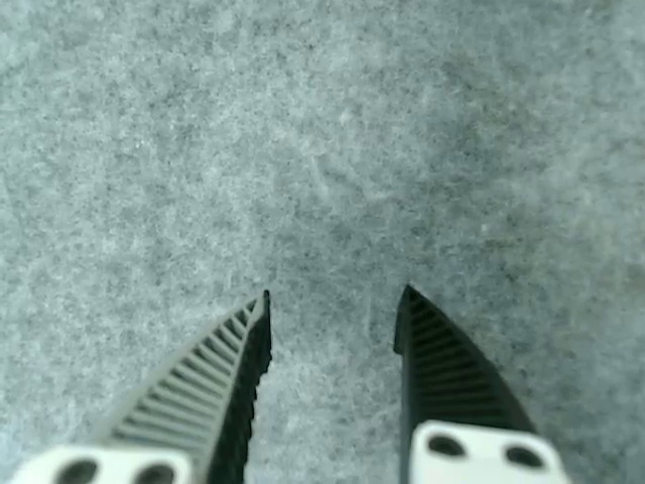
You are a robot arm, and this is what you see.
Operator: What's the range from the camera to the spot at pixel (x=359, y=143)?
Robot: Around 5 inches.
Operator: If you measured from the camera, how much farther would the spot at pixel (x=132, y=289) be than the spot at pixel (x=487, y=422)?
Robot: Around 2 inches.
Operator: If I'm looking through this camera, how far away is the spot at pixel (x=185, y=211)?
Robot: Around 5 inches.
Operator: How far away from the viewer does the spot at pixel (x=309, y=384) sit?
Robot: Around 5 inches.
